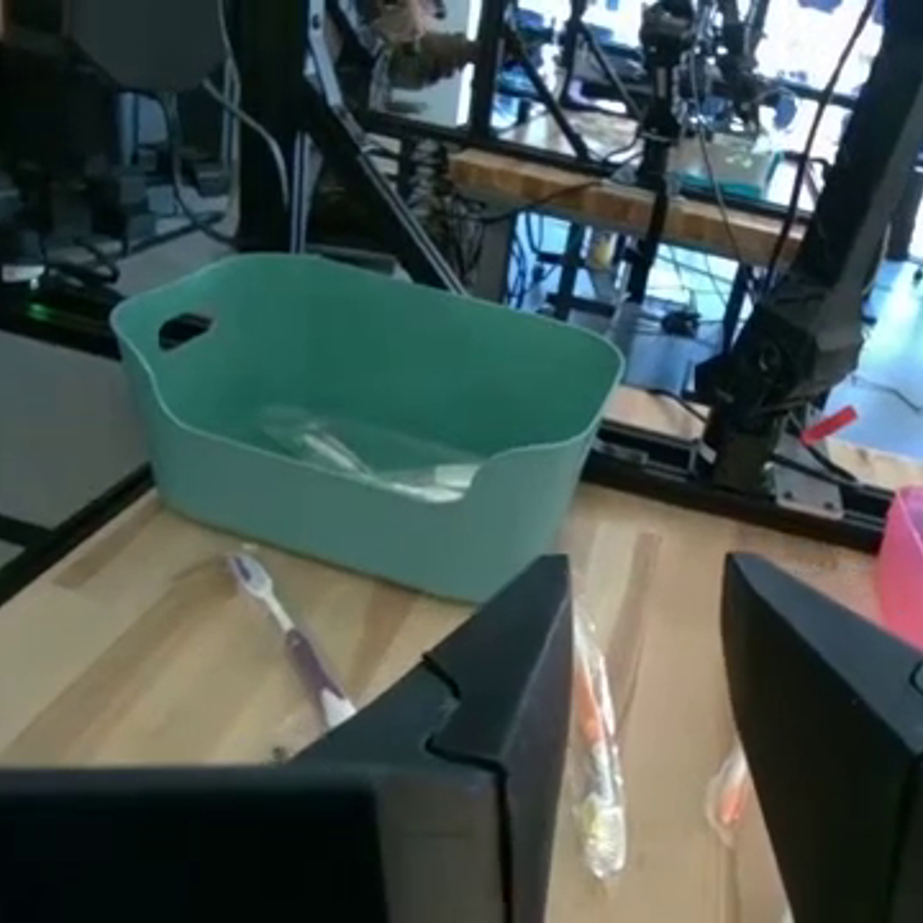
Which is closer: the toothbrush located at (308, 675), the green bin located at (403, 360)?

the toothbrush

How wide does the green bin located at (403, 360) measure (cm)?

roughly 24.8 centimetres

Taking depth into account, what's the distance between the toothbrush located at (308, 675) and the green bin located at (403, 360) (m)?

roughly 0.253 metres

